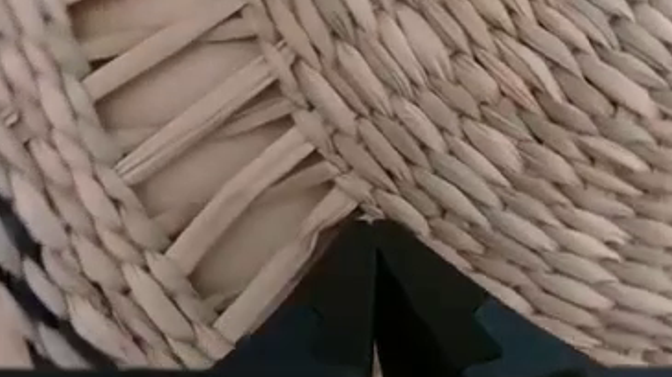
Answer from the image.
Prompt: What's the front-to-back distance from point (358,319) to point (227,96), relative to the camera (cm)?
Response: around 3.5 cm

Prompt: How far is point (72,159) from me, looking through this camera (cm)?
Response: around 10.4 cm

Prompt: camera to point (435,94) distance pls
Answer in cm.
Response: around 10.3 cm

Prompt: I'd like the distance from the camera to point (440,34). Answer in cm.
Response: around 10.3 cm

